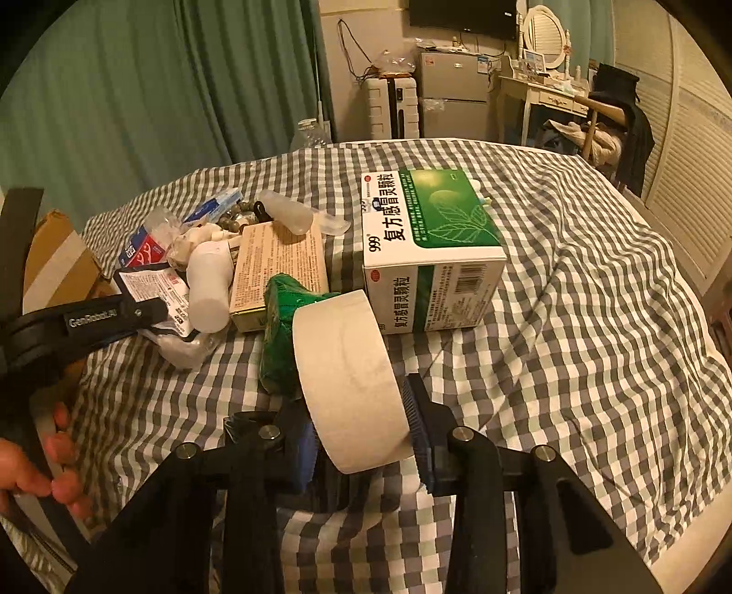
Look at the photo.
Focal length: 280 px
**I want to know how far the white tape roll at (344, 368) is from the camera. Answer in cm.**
9.4

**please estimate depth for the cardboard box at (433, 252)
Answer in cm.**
13.6

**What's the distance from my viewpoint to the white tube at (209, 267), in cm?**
20.7

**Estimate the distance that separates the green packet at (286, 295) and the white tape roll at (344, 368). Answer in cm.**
6.5

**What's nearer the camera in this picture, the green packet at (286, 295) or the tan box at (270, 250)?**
green packet

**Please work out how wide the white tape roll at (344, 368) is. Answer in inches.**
1.2

